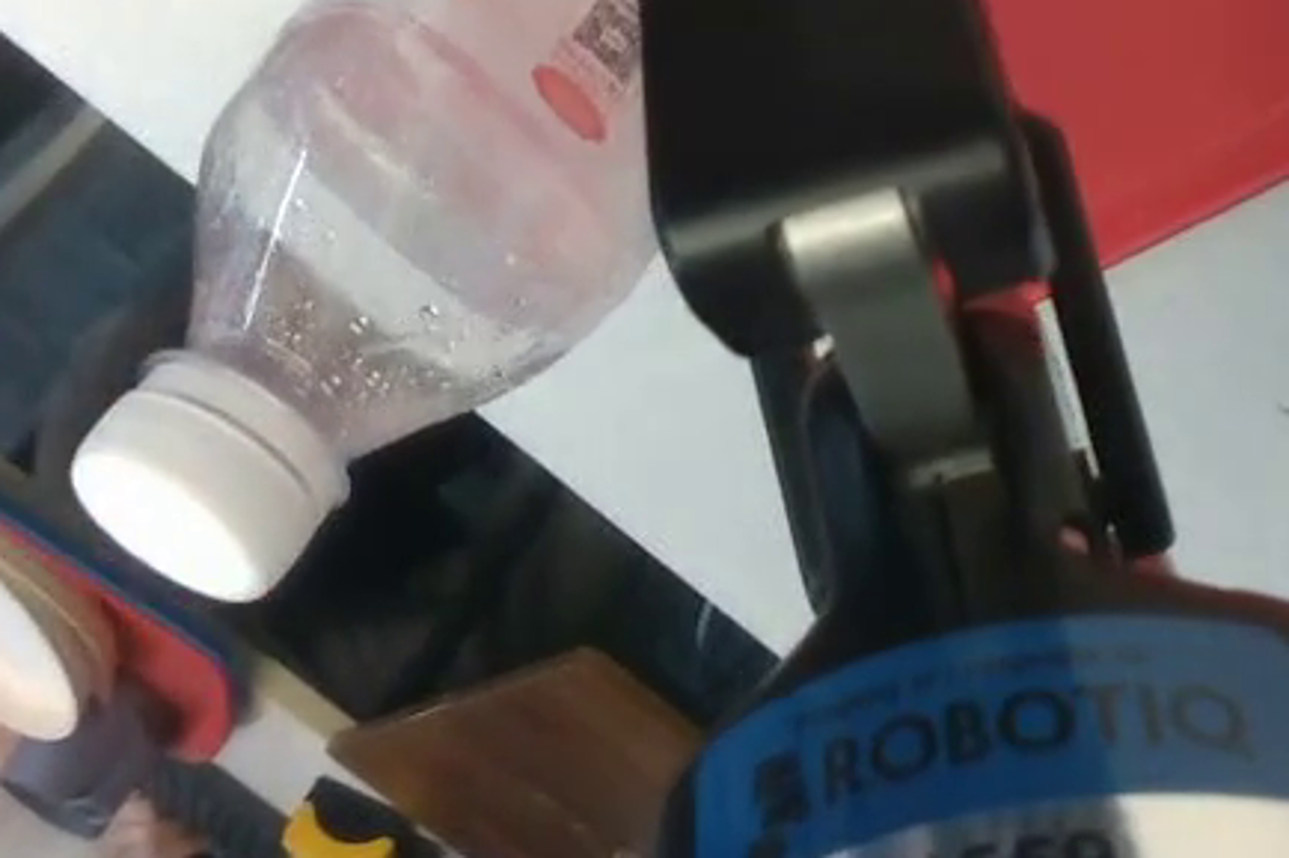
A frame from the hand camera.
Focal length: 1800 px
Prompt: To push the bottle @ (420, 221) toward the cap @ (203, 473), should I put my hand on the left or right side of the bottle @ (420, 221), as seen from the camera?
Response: right

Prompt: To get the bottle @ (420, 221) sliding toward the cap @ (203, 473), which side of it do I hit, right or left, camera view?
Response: right

